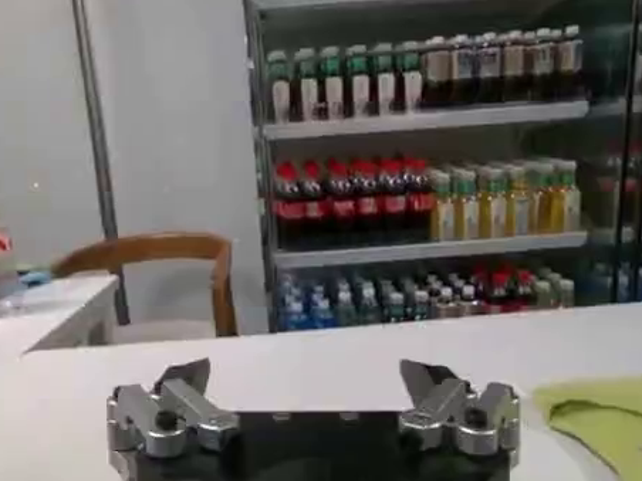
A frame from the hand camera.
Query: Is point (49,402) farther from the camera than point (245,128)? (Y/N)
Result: N
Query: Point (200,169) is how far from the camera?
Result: 181 cm
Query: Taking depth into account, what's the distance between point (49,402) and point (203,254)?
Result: 111 cm
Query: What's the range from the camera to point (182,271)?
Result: 189 cm
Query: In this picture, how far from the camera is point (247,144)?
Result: 180 cm
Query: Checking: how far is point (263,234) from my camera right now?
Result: 121 cm
